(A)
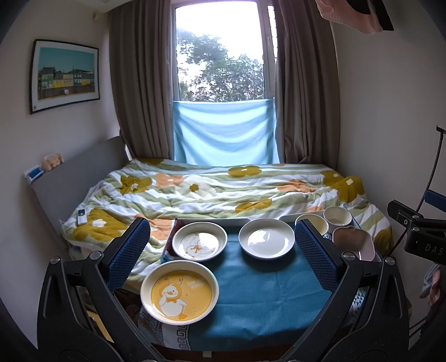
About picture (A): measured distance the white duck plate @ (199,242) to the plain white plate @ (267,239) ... 9.2 inches
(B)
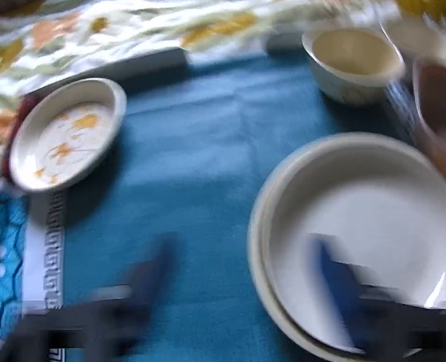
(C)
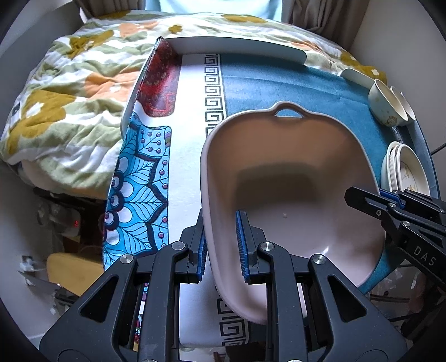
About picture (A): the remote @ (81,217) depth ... 27.8 inches
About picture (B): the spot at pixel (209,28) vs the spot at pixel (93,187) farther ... the spot at pixel (209,28)
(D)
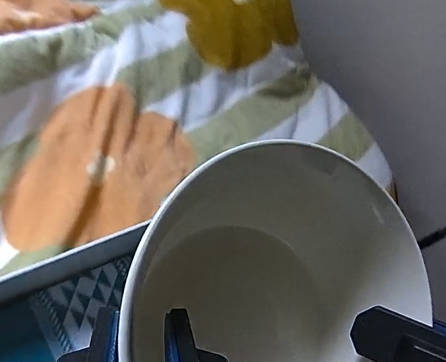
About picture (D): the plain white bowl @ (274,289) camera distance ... 6.2 inches
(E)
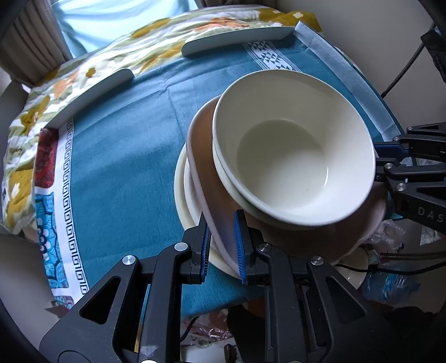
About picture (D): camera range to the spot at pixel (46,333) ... 8.7 inches
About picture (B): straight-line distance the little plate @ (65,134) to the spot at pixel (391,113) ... 17.7 inches
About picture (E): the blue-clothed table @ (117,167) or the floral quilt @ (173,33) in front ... the blue-clothed table
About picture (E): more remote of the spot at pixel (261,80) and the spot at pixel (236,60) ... the spot at pixel (236,60)
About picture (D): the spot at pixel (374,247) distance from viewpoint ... 6.0 inches
